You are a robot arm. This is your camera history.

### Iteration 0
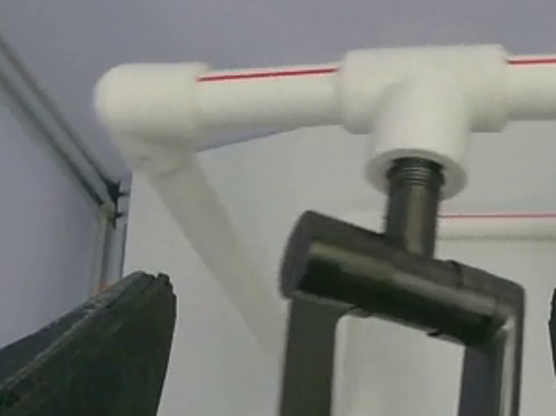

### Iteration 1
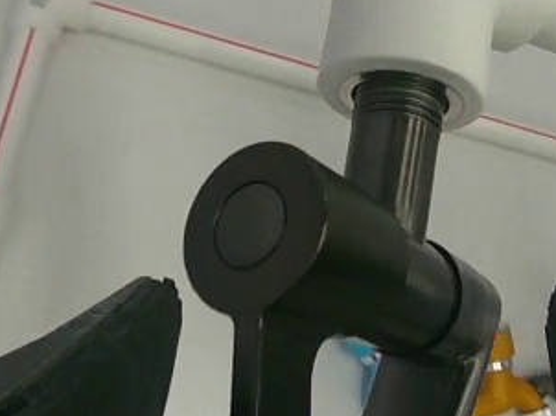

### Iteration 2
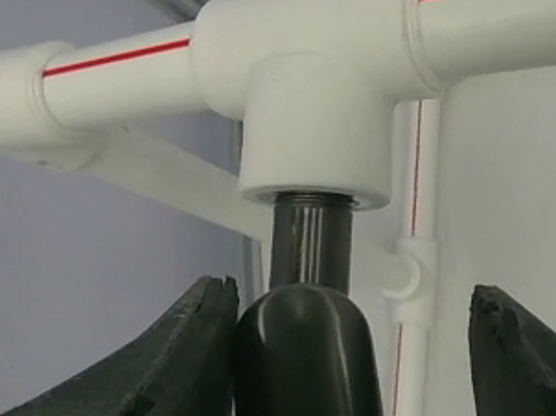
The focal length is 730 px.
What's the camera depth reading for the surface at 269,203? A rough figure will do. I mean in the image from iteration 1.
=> 119 mm
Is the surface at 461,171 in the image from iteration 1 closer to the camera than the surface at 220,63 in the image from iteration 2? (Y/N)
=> N
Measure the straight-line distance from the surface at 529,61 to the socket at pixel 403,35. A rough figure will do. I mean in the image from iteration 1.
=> 581 mm
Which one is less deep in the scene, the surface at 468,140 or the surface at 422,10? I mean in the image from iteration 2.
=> the surface at 422,10
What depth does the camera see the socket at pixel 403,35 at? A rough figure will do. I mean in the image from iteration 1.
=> 146 mm
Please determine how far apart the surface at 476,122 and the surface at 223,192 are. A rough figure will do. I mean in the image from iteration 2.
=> 331 mm
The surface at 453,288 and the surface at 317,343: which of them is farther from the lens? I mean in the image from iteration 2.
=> the surface at 453,288
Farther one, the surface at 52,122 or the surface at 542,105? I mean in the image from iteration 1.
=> the surface at 542,105
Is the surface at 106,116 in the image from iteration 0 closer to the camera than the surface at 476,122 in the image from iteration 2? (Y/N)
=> Y
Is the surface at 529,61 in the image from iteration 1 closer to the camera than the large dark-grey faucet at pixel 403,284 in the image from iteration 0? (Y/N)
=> N
